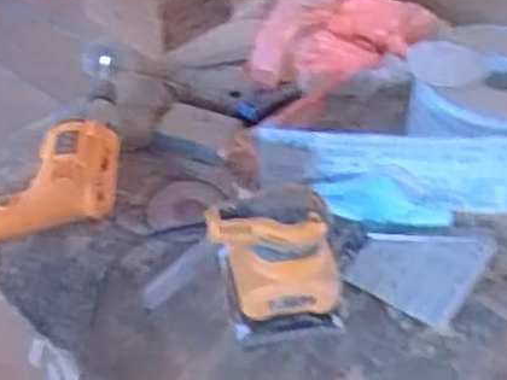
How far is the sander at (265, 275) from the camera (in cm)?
79.8
